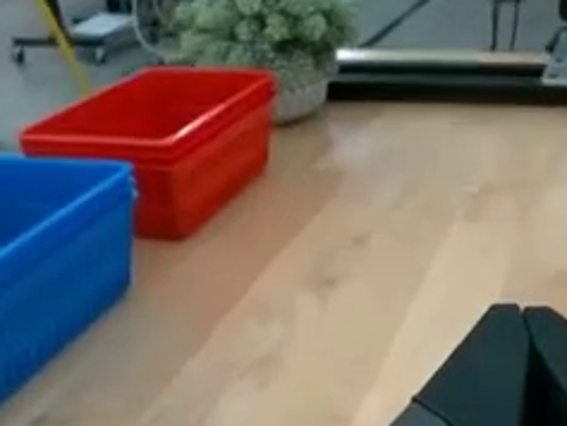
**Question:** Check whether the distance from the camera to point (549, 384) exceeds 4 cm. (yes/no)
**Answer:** Yes.

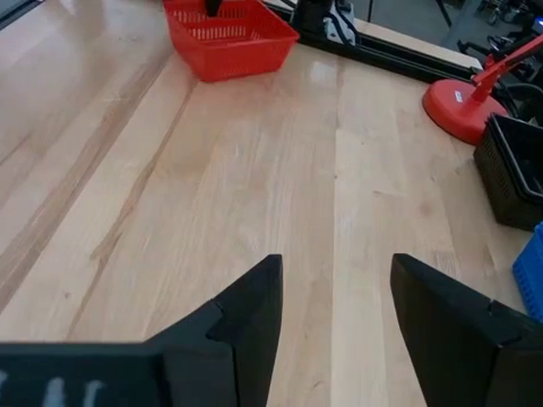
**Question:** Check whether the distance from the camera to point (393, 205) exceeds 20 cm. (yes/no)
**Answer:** Yes.

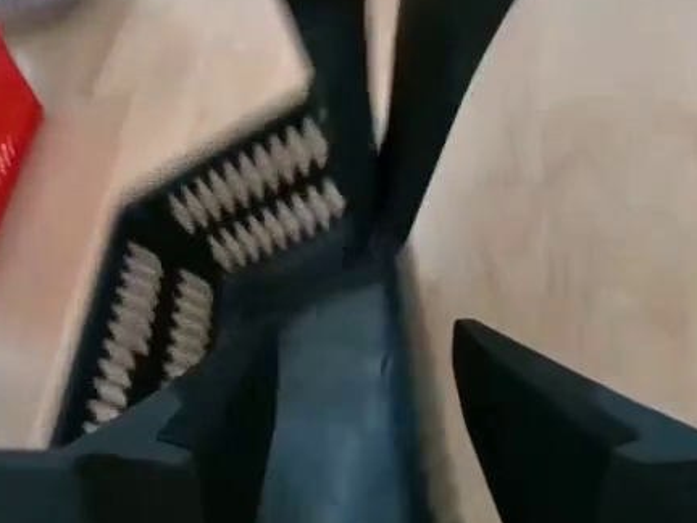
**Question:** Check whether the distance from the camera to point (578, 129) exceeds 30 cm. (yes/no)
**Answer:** No.

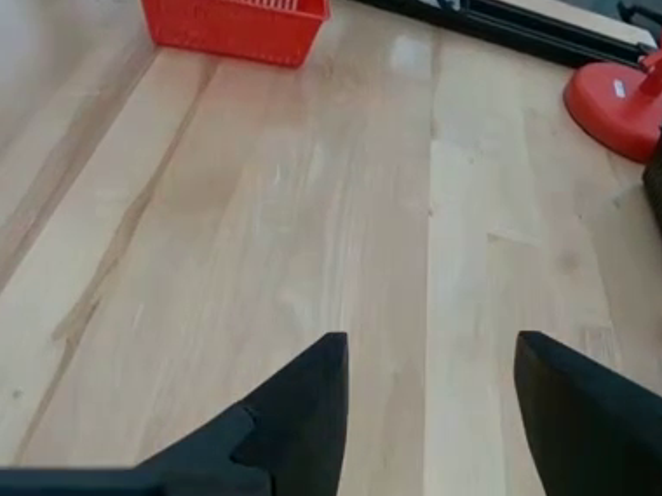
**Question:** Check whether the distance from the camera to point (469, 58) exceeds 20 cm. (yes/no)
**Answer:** Yes.

